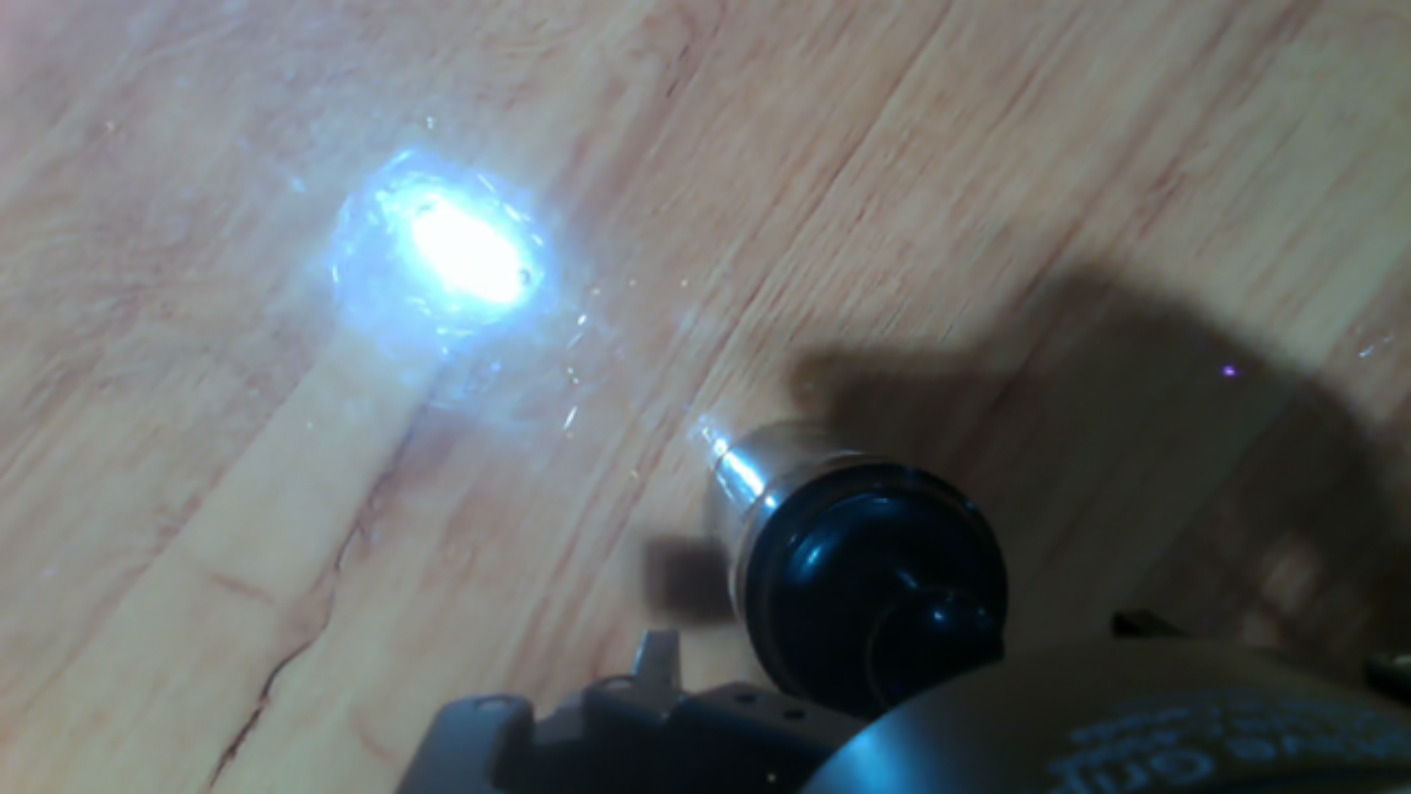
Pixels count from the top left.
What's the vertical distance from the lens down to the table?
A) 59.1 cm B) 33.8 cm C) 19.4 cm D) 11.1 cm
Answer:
B)
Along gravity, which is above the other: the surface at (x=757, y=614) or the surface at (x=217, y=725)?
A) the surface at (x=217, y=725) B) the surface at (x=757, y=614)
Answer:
B)
